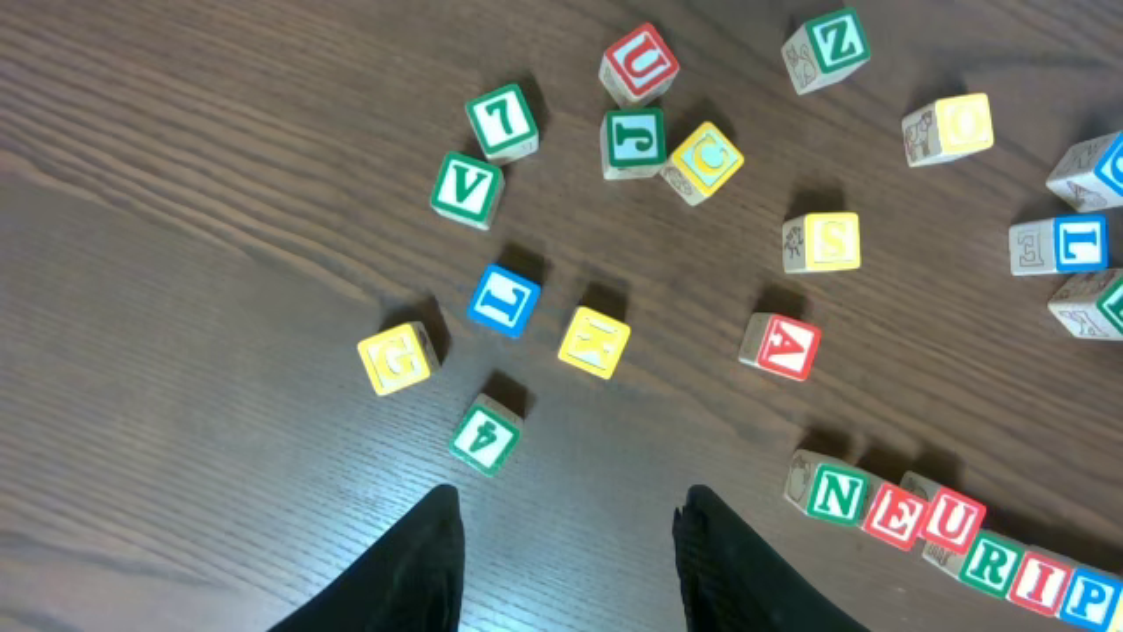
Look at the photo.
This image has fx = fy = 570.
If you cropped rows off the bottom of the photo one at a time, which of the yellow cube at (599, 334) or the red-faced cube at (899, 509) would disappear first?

the red-faced cube

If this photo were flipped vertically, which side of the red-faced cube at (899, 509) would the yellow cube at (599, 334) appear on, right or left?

left

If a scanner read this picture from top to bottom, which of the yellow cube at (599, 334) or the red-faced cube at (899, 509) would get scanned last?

the red-faced cube

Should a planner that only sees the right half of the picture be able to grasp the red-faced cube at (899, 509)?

yes

